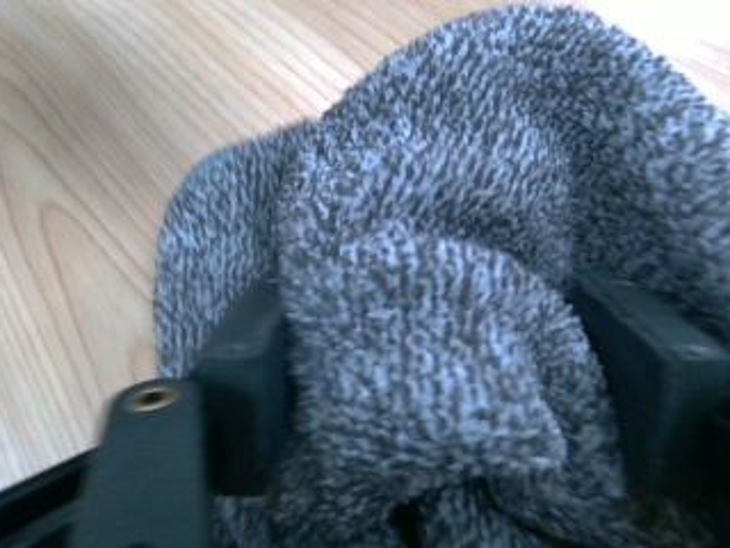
Q: What's the straight distance from the spot at pixel (151, 510) over to the spot at pixel (5, 179)? (in metres) Leave out the unit.
A: 0.152
Q: Give an estimate of the distance between the spot at pixel (459, 508) and the grey cloth located at (452, 284). (in metres) Leave out the unit.
A: 0.036
Q: how far away is the spot at pixel (5, 179) from the camera in this shot
(in metres) Leave out the unit.
A: 0.159
Q: Between the spot at pixel (151, 510) and the grey cloth located at (452, 284), what's closest to the camera?
A: spot at pixel (151, 510)
